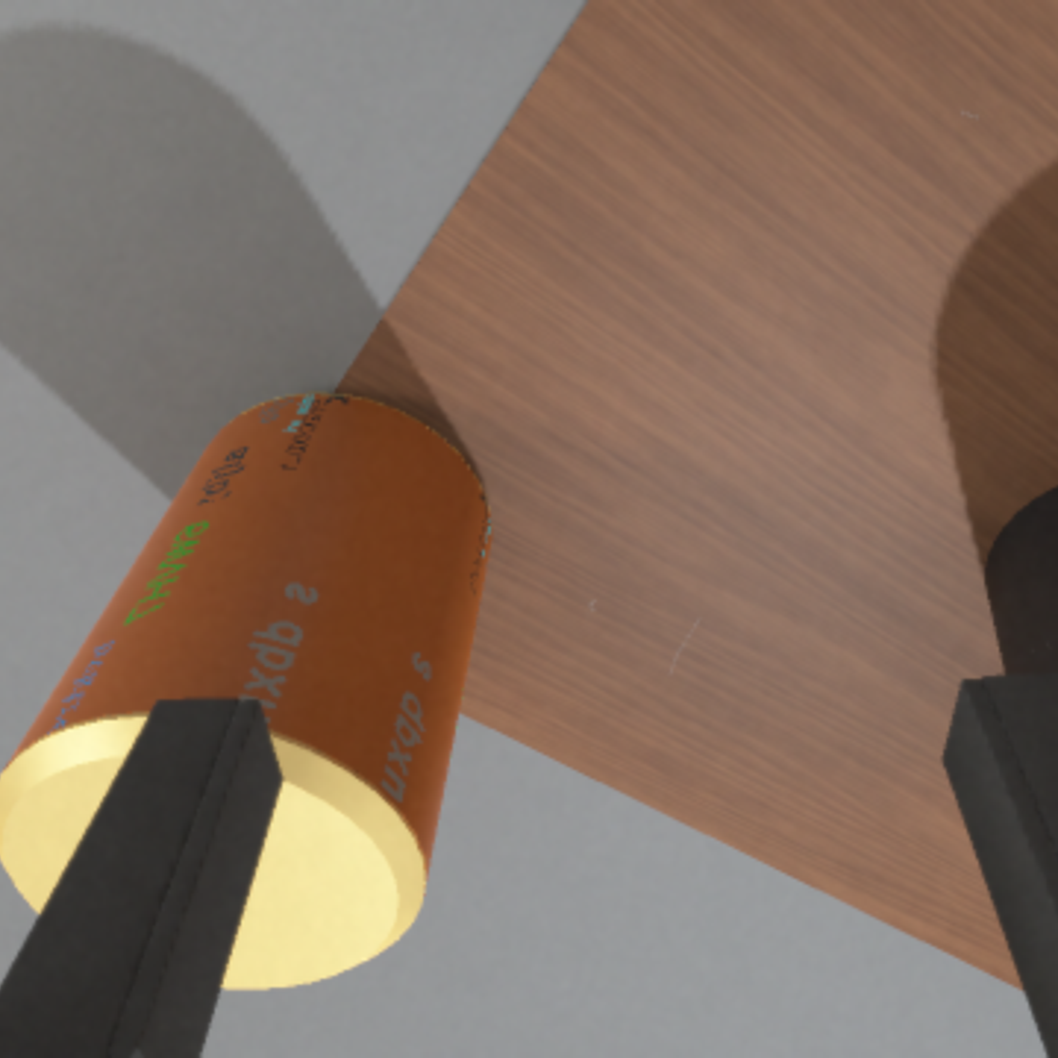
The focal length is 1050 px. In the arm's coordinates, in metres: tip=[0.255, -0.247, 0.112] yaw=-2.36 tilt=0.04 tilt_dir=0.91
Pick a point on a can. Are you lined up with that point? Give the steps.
Can: pixel (307, 621)
Going straight down, the gripper lands at: (628, 222)
Error right in the image ~ -0.055 m
Error up in the image ~ -0.043 m
Image right, in the arm's axes = (cos(yaw), sin(yaw)) = (cos(-2.36), sin(-2.36)) = (-0.710, -0.704)
Image up, in the arm's axes = (-sin(yaw), cos(yaw)) = (0.704, -0.710)
Move = error right * image right + error up * image up = -0.055 * (-0.710, -0.704) + (-0.043) * (0.704, -0.710) = (0.009, 0.069) m
New position = tip + move = (0.255, -0.247) + (0.009, 0.069) = (0.264, -0.178) m
Distance to move = sqrt(0.009**2 + 0.069**2) = 0.070 m
Lined up (within 0.02 m)? 0.070 >= 0.02, so no
